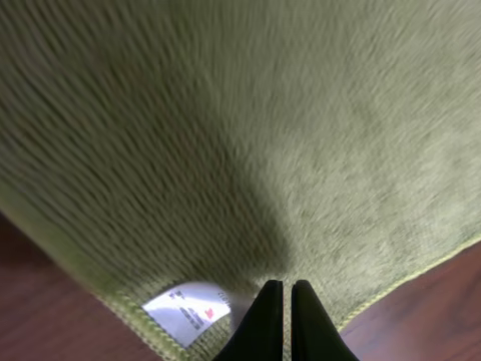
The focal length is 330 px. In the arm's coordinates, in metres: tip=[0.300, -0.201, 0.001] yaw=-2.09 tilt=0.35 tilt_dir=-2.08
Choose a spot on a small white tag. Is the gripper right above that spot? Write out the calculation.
Small white tag: at (185, 310)
Spot straight below the gripper: (268, 267)
Gap right in the image ~ -0.027 m
Gap up in the image ~ -0.011 m
Image right, in the arm's axes = (cos(yaw), sin(yaw)) = (cos(-2.09), sin(-2.09)) = (-0.496, -0.868)
Image up, in the arm's axes = (-sin(yaw), cos(yaw)) = (0.868, -0.496)
Move = gap right * image right + gap up * image up = -0.027 * (-0.496, -0.868) + (-0.011) * (0.868, -0.496) = (0.004, 0.029) m
New position = tip + move = (0.300, -0.201) + (0.004, 0.029) = (0.304, -0.172) m
Length of the move = sqrt(0.004**2 + 0.029**2) = 0.029 m
Lined up (within 0.02 m)? 0.029 >= 0.02, so no
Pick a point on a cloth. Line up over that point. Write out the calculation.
Cloth: at (229, 143)
Spot straight below the gripper: (268, 267)
Gap right in the image ~ -0.010 m
Gap up in the image ~ 0.044 m
Image right, in the arm's axes = (cos(yaw), sin(yaw)) = (cos(-2.09), sin(-2.09)) = (-0.496, -0.868)
Image up, in the arm's axes = (-sin(yaw), cos(yaw)) = (0.868, -0.496)
Move = gap right * image right + gap up * image up = -0.010 * (-0.496, -0.868) + 0.044 * (0.868, -0.496) = (0.043, -0.013) m
New position = tip + move = (0.300, -0.201) + (0.043, -0.013) = (0.343, -0.214) m
Length of the move = sqrt(0.043**2 + (-0.013)**2) = 0.045 m
Lined up before moving (within 0.02 m)? 0.045 >= 0.02, so no
